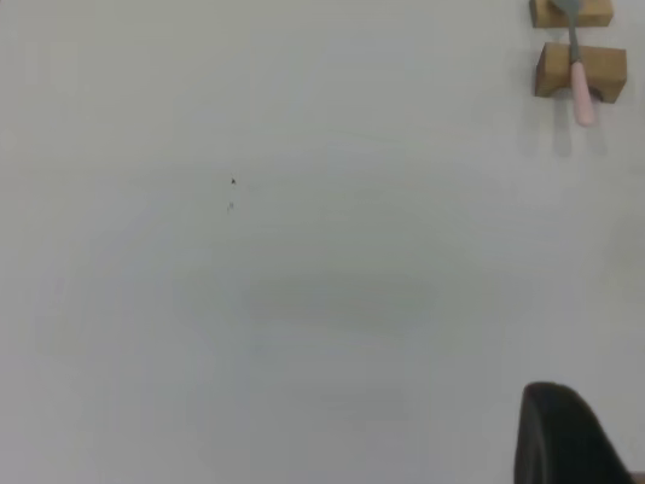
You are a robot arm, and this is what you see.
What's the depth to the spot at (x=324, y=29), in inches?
The spot at (x=324, y=29) sits about 25.4 inches away.
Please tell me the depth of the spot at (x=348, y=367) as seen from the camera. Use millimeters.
The depth is 501 millimeters.
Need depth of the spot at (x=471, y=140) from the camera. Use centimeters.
Depth: 58.4 centimeters.
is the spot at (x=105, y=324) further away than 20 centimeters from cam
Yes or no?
Yes
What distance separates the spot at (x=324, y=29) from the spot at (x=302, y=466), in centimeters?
Around 37.1 centimeters.
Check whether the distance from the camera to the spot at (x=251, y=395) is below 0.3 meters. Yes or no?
No
